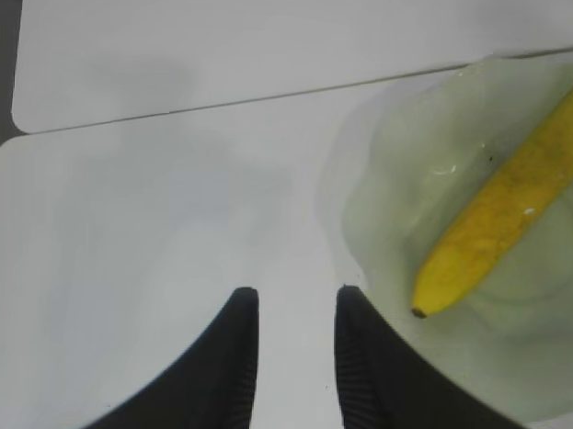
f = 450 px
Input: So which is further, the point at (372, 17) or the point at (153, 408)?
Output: point at (372, 17)
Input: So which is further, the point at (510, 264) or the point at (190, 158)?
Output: point at (190, 158)
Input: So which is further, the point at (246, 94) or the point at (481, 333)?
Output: point at (246, 94)
